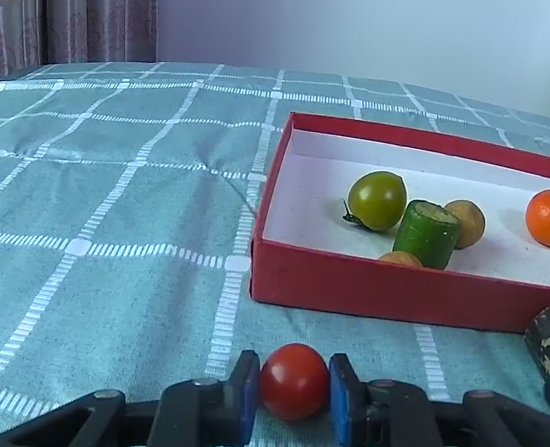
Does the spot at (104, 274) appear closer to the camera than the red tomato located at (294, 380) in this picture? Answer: nope
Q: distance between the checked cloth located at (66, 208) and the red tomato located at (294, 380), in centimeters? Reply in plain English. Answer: In the real scene, the checked cloth located at (66, 208) and the red tomato located at (294, 380) are separated by 19.7cm, point to point.
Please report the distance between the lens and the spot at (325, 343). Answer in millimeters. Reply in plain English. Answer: From the lens, the spot at (325, 343) is about 190mm away.
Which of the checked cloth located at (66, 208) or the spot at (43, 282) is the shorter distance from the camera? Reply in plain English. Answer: Comparing how far the checked cloth located at (66, 208) and the spot at (43, 282) are from the camera, the nearer is the spot at (43, 282).
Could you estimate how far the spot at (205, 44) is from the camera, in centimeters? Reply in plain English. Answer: The camera sees the spot at (205, 44) at a depth of 125.3cm.
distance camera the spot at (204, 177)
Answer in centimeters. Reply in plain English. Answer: The spot at (204, 177) lies at roughly 31.3cm from the camera.
